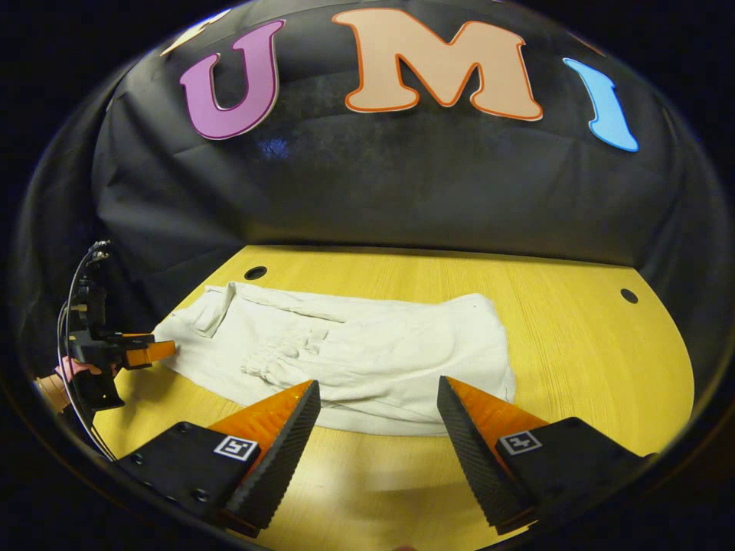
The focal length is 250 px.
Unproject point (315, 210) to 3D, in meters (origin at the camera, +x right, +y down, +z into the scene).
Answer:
(-0.117, -0.166, 0.530)

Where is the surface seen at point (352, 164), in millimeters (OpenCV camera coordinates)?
(-30, -245, 432)

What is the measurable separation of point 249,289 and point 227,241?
0.299m

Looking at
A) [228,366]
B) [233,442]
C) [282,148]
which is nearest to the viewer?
[233,442]

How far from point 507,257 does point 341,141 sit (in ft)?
1.503

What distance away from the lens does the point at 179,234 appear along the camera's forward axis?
0.647 m

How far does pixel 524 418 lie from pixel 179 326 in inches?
21.26

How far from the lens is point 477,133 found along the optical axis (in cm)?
33.8

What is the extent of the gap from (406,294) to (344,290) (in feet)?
0.394

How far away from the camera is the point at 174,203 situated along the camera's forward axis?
22.09 inches

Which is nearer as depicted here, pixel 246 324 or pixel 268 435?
pixel 268 435

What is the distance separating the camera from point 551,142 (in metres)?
0.299

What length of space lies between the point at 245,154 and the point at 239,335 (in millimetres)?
431

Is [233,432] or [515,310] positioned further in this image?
[515,310]

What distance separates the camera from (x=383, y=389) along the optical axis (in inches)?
9.23

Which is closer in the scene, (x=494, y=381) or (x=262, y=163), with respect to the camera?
(x=494, y=381)

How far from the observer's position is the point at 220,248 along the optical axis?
678 mm

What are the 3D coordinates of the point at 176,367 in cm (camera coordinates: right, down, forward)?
(-33.4, 17.6, 29.9)

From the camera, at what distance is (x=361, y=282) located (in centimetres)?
48.6

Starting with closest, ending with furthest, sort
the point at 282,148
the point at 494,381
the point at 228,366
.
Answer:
the point at 494,381
the point at 228,366
the point at 282,148

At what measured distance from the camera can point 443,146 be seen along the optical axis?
37.2 centimetres

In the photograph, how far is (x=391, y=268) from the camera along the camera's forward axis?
1.694ft

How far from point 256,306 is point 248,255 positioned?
0.306m
